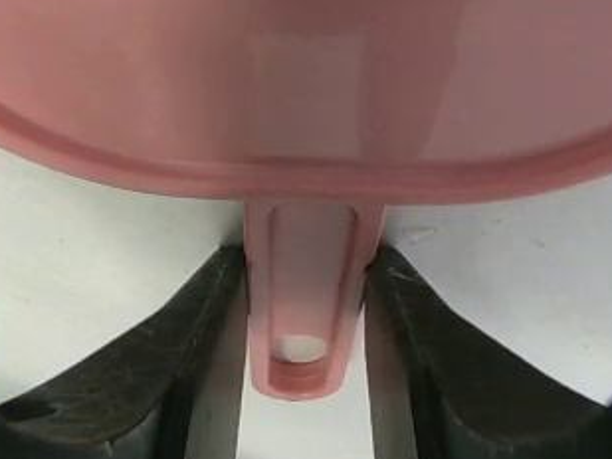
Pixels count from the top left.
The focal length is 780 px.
From the camera, how far is pixel [84, 32], in cm?
Answer: 9.1 cm.
What is the depth value of the brush at [323, 54], in cm?
Answer: 9.3 cm.
Estimate the distance between the camera and pixel [242, 186]. Report lengths in cm.
Answer: 11.3 cm.
From this vantage point, how far off is pixel [286, 24], in cm?
Answer: 9.0 cm.
Along the viewing direction, how far away is pixel [169, 107], in cm?
Answer: 10.1 cm.
Looking at this photo, what's the depth of pixel [345, 36], in cm?
Answer: 9.1 cm.
